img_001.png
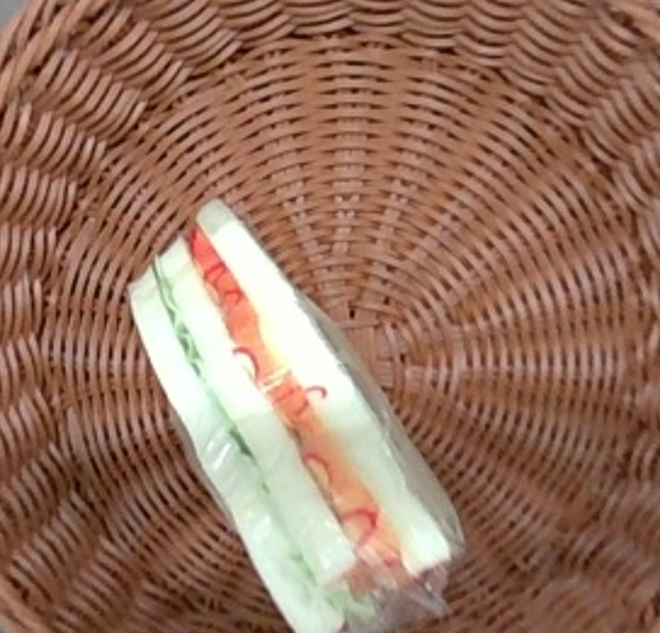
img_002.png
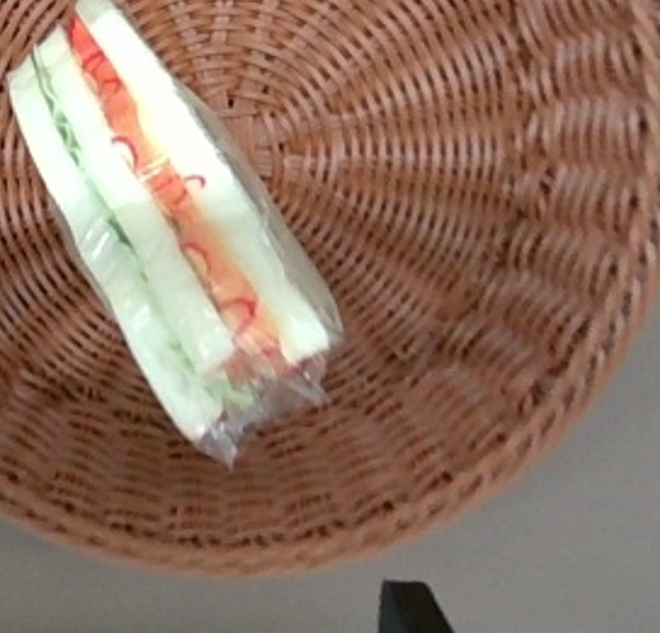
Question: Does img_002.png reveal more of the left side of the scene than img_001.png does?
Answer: No

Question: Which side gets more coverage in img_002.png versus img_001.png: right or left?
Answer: Right

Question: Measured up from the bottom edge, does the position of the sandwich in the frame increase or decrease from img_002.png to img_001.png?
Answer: Decrease

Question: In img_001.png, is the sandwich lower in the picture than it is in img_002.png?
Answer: Yes

